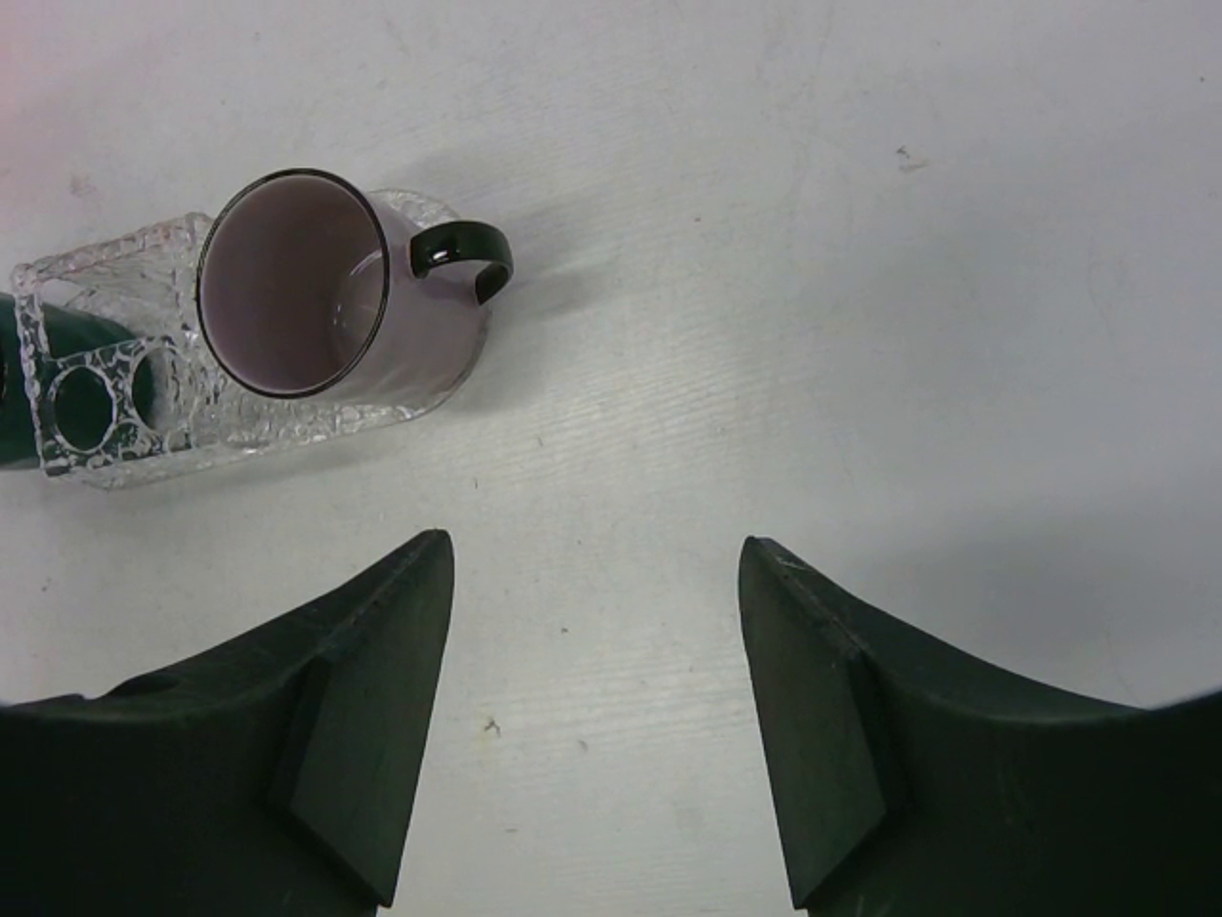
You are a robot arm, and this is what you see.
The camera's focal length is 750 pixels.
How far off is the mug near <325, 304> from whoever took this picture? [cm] Approx. 36.0cm
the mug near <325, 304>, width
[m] Approx. 0.077m
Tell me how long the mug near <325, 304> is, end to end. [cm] Approx. 11.9cm
